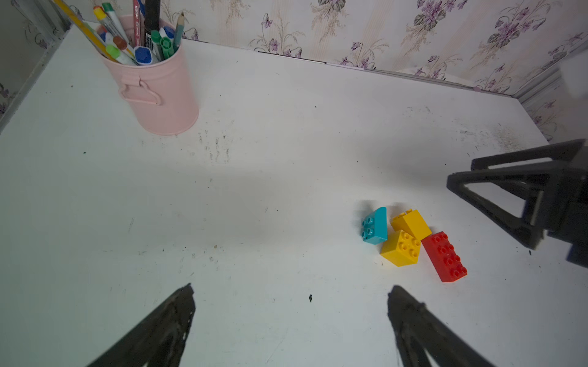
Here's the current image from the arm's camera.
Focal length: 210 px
Question: width of the teal brick @ x=375, y=227, in centimetres?
Answer: 3.6 cm.

Question: Teleop here, how wide is the longer red brick @ x=446, y=256 so I can set the jaws, in centimetres?
Answer: 3.8 cm.

Question: Tell me: the pink pen cup or the longer red brick @ x=446, y=256, which is nearer the camera?
Answer: The pink pen cup.

Question: dist the studs-up yellow brick @ x=401, y=248 to the white desk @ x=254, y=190, in centimetres?
Answer: 22.2 cm.

